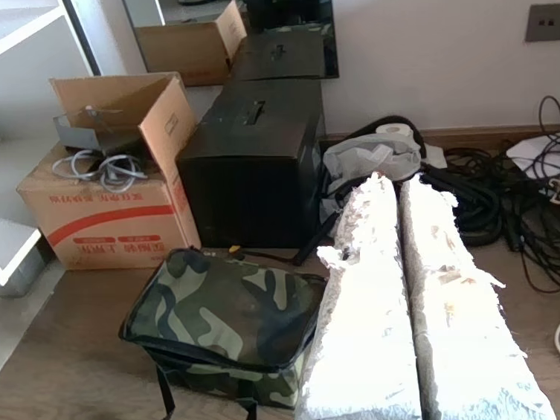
**Question:** How far off is the camouflage bag at (227,305) from whoever took this picture (cm)?
**Answer:** Approximately 79.6 centimetres.

**Question:** How far off is pixel (197,242) from whoever took this picture (cm)?
**Answer:** Approximately 114.6 centimetres.

**Question:** How far off is pixel (546,9) from whoever took this picture (cm)?
**Answer:** Approximately 109.2 centimetres.

**Question:** How far off is pixel (239,184) from whoever took this picture (cm)?
**Answer:** Approximately 103.4 centimetres.

**Question:** How far off is pixel (403,102) from whoever took this picture (cm)?
**Answer:** Approximately 129.0 centimetres.

**Question:** How far off is pixel (168,56) from whoever took this picture (cm)?
**Answer:** Approximately 141.3 centimetres.

**Question:** From where the camera stands, is pixel (201,34) or pixel (92,107) closer?
**Answer:** Pixel (92,107).

